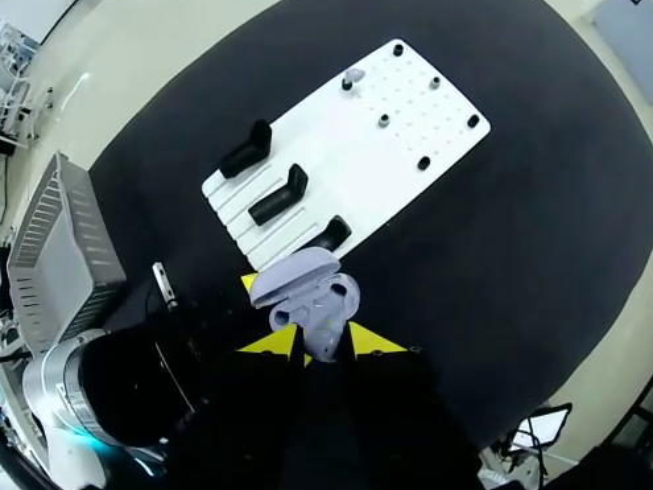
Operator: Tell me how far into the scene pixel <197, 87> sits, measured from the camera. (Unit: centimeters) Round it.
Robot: about 30 centimeters
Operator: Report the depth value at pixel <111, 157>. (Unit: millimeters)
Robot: about 321 millimeters
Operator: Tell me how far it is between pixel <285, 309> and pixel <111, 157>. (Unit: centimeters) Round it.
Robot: about 40 centimeters
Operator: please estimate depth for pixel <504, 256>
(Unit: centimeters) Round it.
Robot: about 25 centimeters
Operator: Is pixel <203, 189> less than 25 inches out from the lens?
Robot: yep
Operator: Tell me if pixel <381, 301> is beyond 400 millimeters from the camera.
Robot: nope
